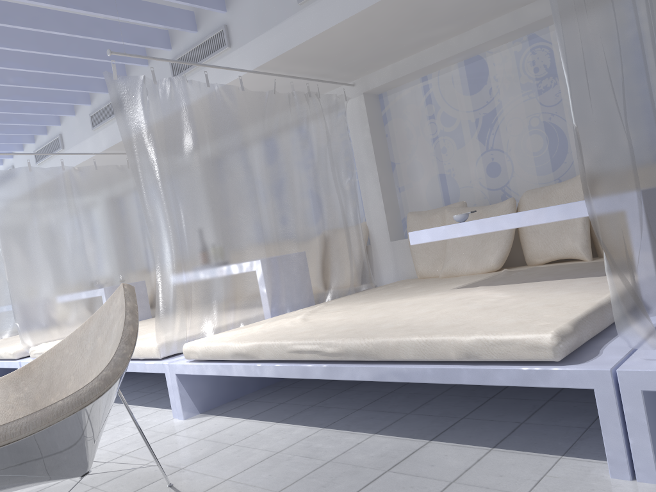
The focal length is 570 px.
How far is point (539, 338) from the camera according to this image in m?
1.64

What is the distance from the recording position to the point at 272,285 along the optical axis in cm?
355

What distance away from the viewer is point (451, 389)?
2.62 m

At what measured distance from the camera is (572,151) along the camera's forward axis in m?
3.64

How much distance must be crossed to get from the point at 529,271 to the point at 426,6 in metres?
1.62

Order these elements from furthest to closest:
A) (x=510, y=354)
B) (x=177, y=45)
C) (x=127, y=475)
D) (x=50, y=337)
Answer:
(x=50, y=337) → (x=177, y=45) → (x=127, y=475) → (x=510, y=354)

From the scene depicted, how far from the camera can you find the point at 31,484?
157 cm

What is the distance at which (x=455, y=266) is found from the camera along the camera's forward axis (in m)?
3.76

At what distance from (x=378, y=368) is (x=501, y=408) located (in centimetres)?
59

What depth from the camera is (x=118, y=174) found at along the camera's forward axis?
532 centimetres

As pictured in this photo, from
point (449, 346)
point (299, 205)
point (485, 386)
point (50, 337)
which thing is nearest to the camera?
point (449, 346)

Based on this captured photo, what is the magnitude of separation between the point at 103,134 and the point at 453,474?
4591 mm

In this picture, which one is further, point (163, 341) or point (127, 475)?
point (163, 341)

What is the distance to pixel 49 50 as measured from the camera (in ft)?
13.2

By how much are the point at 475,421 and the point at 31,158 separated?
5.96 metres

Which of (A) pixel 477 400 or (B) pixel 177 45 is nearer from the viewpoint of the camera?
(A) pixel 477 400

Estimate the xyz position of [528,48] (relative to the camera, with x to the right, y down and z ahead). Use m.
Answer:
(1.32, -1.30, 3.74)

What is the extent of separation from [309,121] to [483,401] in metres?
2.36

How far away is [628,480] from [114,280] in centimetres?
455

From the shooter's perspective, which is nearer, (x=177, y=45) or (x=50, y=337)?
(x=177, y=45)

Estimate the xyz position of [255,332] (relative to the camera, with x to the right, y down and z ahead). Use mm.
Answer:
(-352, 420, 2772)

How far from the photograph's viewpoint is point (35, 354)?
432 centimetres

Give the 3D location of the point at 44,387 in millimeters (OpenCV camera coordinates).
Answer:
(-1027, 512, 2059)
